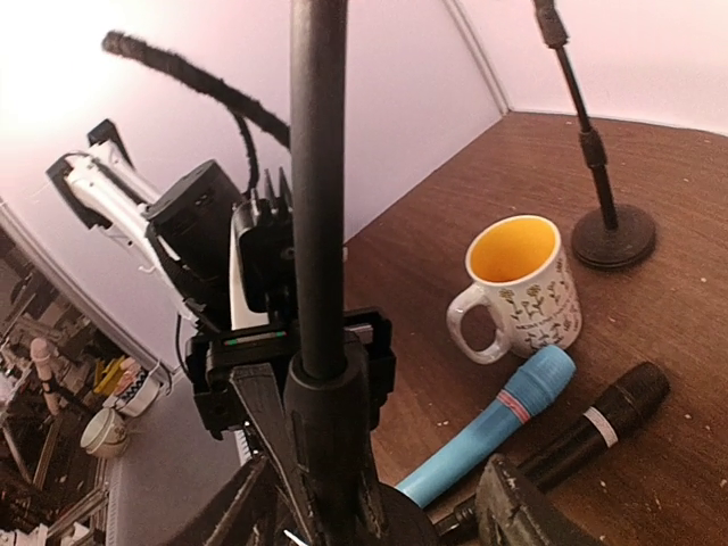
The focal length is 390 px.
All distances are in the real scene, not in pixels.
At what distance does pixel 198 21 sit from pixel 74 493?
352.0 centimetres

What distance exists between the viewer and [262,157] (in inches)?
27.77

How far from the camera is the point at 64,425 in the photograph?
294.1 cm

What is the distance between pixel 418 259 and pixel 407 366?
0.200m

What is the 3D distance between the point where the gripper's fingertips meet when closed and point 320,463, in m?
0.019

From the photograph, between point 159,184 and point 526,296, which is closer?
point 526,296

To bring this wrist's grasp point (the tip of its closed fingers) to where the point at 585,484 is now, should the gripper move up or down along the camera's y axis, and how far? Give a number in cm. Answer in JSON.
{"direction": "down", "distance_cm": 11.7}

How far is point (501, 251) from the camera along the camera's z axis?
0.360m

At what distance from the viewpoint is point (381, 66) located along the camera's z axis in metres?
0.731

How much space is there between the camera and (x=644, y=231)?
36.1 centimetres

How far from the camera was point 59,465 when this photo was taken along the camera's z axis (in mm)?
2596

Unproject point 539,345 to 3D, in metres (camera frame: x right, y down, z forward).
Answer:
(0.158, 0.070, 0.332)

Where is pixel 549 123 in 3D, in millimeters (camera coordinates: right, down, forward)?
(363, -295, 682)

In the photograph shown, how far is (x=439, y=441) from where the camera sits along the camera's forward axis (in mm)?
351

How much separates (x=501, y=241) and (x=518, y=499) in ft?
1.024

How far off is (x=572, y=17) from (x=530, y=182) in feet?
1.079

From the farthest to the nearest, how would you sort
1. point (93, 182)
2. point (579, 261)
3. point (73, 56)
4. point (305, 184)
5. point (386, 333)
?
point (73, 56), point (579, 261), point (93, 182), point (386, 333), point (305, 184)

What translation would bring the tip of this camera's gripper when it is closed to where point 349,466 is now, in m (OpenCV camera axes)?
(-0.008, 0.005, 0.014)

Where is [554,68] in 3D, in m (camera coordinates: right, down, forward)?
(0.374, -0.408, 0.648)

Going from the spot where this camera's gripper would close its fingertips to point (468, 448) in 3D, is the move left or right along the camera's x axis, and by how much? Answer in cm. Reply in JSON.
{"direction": "right", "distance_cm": 8.3}

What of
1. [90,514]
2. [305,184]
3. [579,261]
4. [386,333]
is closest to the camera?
[305,184]

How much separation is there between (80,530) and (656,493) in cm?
92.1

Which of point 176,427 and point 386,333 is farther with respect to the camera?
point 176,427

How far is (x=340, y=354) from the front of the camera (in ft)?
0.297

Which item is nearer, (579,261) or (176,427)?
(579,261)

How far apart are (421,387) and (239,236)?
0.347 m

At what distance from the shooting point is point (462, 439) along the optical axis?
309 mm
